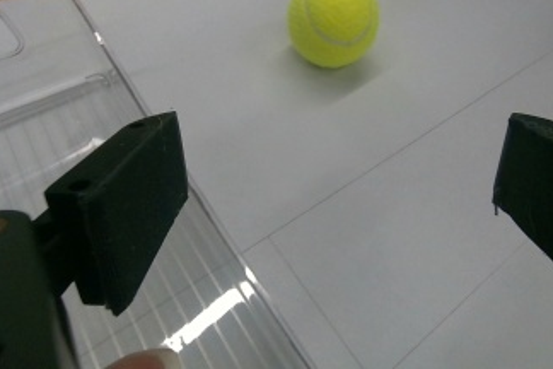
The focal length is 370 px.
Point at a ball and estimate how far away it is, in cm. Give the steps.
Position in the image: (335, 16)
Endpoints: (287, 18), (379, 18)
Span in pixels = 379 - 287 = 92 px
Real span ≈ 6.4 cm
Depth = focal length × real span / span in pixels = 370 × 6.4 / 92 = 25.7 cm
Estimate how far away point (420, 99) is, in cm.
27.8
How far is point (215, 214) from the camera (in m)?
0.21
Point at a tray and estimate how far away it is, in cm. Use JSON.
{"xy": [14, 120], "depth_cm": 23.8}
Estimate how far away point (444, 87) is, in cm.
28.7
